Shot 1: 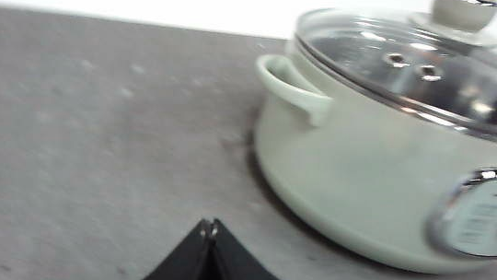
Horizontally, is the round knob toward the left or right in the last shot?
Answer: right
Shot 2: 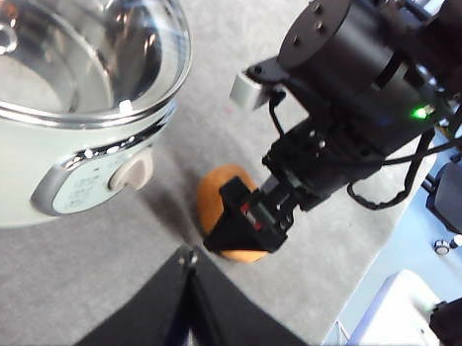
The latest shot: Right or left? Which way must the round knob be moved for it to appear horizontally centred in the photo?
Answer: right
